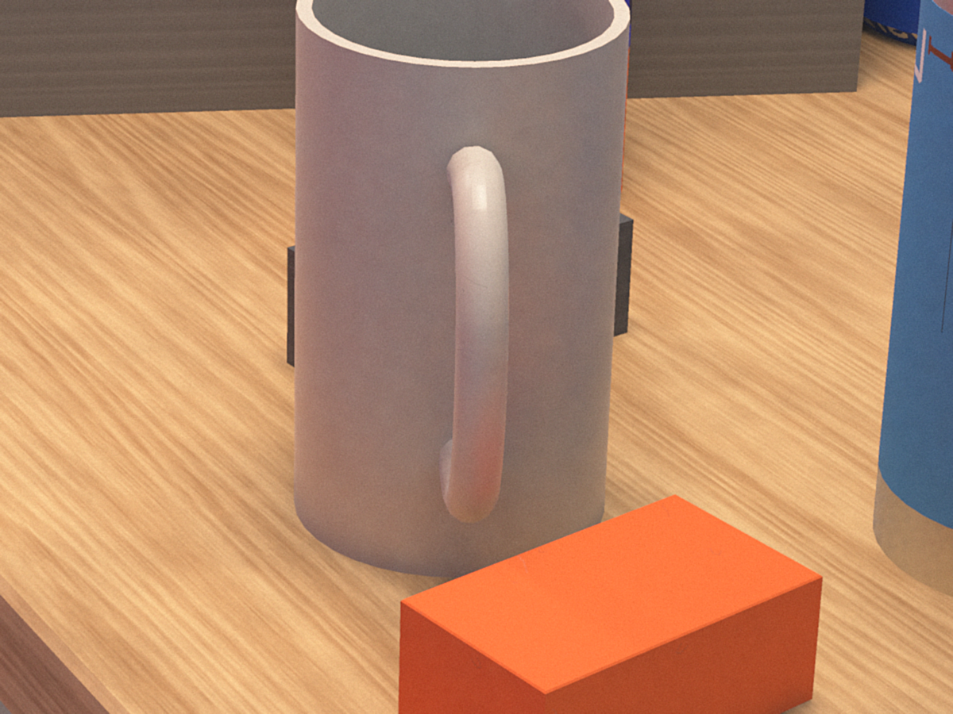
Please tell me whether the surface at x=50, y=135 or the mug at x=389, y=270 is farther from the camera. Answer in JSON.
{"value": "surface at x=50, y=135"}
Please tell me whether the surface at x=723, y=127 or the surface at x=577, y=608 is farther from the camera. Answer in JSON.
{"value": "surface at x=723, y=127"}
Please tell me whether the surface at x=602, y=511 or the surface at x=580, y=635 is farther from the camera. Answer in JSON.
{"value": "surface at x=602, y=511"}
